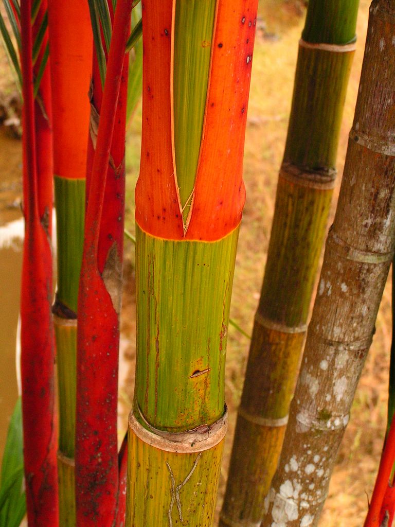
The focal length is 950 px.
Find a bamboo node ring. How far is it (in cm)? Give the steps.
Position in the image: (179, 438)
Edge pixels: (130, 430), (223, 436)
Size in pixels = √((223 - 130)² + (436 - 430)²) = 93 px
Real size ≈ 4.1 cm
Distance = focal length × real size / size in pixels = 950 × 4.1 / 93 = 41.9 cm
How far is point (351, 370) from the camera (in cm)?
46.7
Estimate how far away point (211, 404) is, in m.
0.414
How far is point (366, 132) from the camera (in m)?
0.428
